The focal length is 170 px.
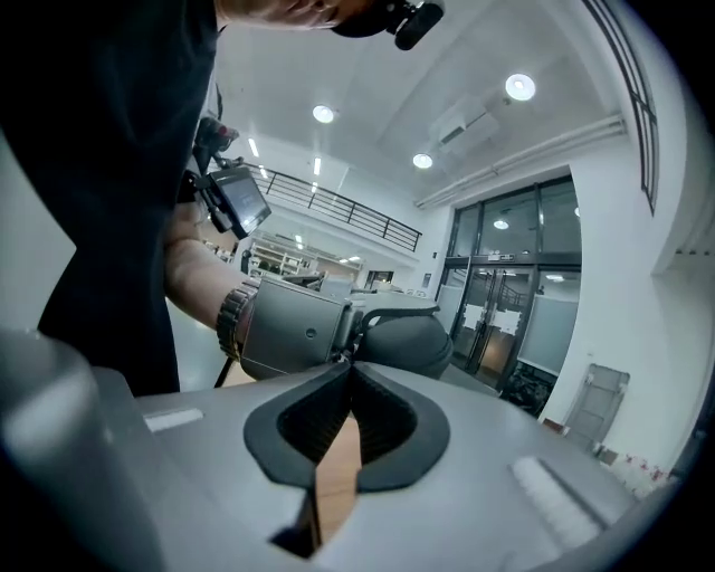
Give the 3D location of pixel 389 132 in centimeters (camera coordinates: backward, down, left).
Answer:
(-320.2, -348.5, -82.0)

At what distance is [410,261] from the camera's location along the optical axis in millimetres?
4836

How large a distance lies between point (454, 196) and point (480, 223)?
1.11 metres

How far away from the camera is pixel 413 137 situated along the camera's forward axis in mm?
3161

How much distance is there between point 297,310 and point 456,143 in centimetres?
466.3

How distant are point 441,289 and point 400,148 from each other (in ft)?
12.51

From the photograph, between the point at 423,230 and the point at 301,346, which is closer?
the point at 301,346

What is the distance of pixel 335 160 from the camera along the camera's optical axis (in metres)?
4.06

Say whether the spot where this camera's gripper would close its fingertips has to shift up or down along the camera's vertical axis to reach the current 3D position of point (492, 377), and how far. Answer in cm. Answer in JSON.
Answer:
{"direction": "down", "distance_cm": 174.8}

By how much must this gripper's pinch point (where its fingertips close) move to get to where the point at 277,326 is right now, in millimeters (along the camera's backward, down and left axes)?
(2, -22, 44)

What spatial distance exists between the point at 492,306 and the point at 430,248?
7.462 feet

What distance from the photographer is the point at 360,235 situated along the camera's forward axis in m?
4.37

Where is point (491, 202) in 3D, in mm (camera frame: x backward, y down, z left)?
(-3264, -1887, -3342)

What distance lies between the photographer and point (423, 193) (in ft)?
15.18

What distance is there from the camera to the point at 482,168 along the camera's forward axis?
2.90 m

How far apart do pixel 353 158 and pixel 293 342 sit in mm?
5105

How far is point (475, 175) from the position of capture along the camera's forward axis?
9.892 feet

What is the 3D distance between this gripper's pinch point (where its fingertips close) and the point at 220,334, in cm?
11.9

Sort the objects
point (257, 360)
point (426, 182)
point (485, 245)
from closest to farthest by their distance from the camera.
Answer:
point (257, 360)
point (485, 245)
point (426, 182)

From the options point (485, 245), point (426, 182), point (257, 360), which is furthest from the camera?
point (426, 182)

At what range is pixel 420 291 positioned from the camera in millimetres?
4411

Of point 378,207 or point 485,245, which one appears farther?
point 378,207

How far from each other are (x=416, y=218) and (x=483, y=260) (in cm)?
245.5

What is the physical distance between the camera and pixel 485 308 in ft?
9.66

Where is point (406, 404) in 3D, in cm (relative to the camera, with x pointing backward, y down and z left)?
(-6.1, 5.4, -2.2)

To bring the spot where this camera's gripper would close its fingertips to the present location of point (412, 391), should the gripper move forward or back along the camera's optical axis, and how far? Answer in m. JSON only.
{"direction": "back", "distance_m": 0.038}

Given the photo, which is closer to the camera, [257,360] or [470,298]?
[257,360]
